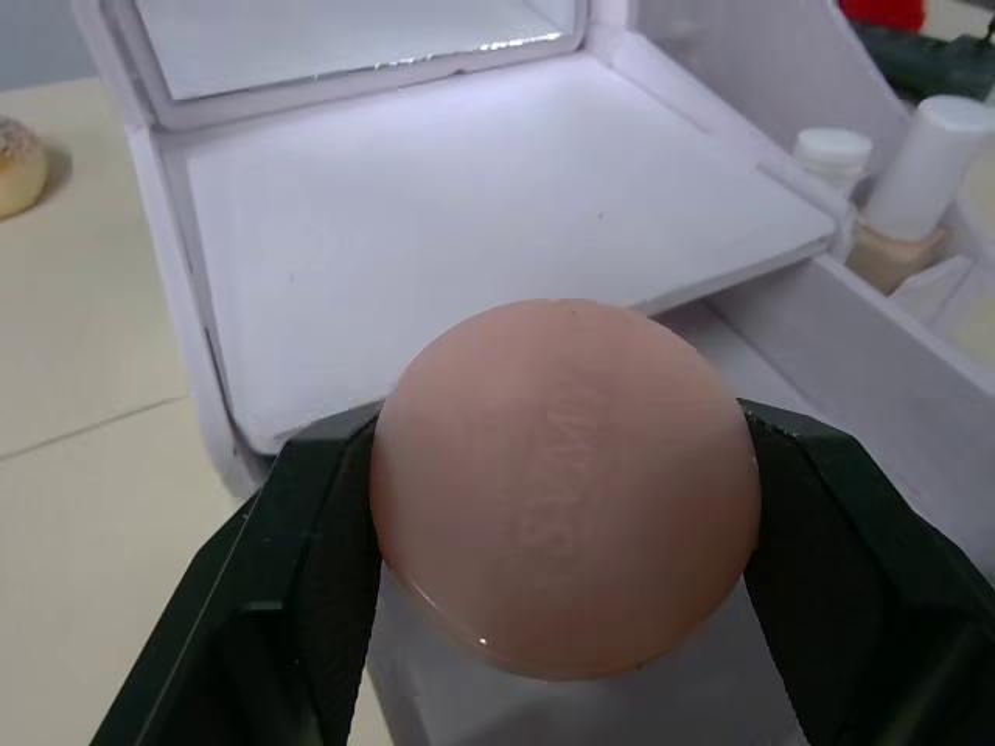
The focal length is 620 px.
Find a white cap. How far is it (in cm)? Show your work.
Pixel: (918, 190)
Edge pixels: (899, 151), (960, 184)
Size in the image = √((960 - 899)² + (184 - 151)²) = 69 px
Physical size ≈ 2.5 cm
Depth = focal length × physical size / size in the image = 620 × 2.5 / 69 = 22.5 cm
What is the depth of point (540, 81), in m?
0.224
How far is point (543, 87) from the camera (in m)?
0.220
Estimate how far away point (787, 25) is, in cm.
27.9
